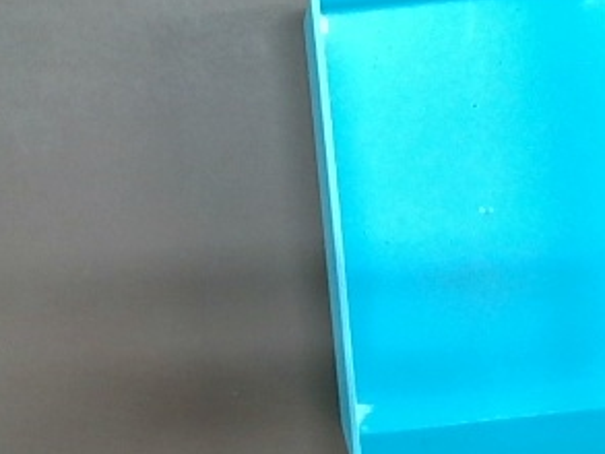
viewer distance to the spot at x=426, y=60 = 55.2 cm
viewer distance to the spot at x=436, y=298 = 57.2 cm
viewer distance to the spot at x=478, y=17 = 55.3 cm
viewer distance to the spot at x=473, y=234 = 57.0 cm
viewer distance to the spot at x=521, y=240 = 57.5 cm
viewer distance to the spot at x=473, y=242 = 57.1 cm
